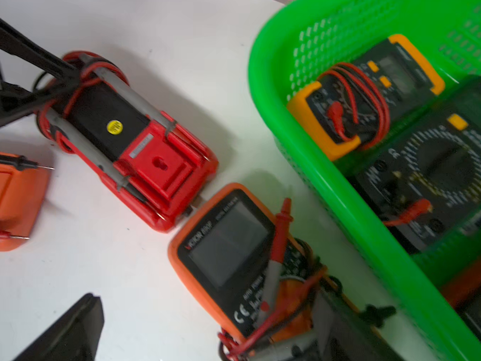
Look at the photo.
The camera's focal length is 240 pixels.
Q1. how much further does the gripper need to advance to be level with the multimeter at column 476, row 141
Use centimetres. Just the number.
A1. 13.4

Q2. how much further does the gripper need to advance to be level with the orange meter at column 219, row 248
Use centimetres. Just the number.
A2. 7.0

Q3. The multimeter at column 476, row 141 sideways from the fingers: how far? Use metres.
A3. right by 0.232

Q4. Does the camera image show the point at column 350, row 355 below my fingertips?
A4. yep

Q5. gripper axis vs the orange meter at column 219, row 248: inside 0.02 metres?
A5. nope

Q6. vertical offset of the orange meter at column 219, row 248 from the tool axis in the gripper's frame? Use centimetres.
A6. down by 3.9

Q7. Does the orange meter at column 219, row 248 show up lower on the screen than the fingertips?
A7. nope

